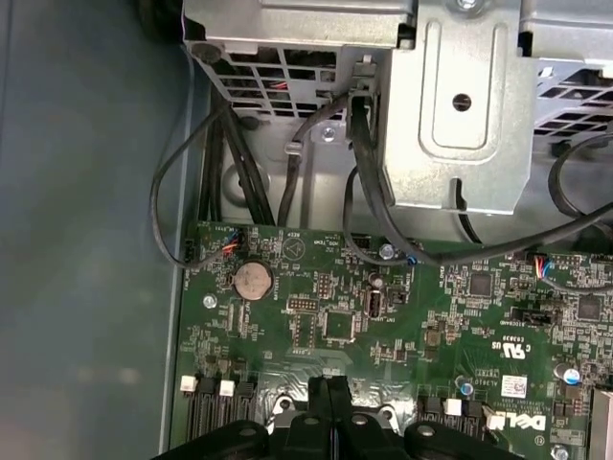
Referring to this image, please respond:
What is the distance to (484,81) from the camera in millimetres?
124

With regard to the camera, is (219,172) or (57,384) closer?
(57,384)

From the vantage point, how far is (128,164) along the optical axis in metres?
0.150

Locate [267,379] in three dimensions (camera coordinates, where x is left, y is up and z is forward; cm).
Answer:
(2.0, -8.0, 20.9)

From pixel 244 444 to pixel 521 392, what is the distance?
6.83 inches

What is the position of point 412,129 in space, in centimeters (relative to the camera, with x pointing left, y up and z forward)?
(-3.6, 3.4, 12.5)

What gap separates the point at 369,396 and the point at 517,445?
0.084 meters

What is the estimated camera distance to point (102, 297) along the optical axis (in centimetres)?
13.9

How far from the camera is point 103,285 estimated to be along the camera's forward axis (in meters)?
0.140

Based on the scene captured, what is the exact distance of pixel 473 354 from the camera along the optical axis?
0.669 ft

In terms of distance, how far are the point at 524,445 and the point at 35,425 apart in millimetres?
225

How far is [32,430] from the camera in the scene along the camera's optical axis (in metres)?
0.109

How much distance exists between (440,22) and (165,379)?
206 mm

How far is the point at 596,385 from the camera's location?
200 millimetres

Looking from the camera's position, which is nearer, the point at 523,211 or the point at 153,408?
the point at 153,408

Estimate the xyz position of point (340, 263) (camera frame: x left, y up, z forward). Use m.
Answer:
(-0.020, -0.016, 0.208)

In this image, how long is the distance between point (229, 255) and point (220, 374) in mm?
66

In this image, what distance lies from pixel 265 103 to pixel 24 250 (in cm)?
13.2

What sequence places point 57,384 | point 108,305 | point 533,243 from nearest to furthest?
point 57,384 < point 108,305 < point 533,243

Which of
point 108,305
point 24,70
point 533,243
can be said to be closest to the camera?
point 24,70

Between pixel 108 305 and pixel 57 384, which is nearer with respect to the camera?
pixel 57 384

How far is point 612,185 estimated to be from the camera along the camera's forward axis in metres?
0.215

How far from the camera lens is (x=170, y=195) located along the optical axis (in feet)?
0.628
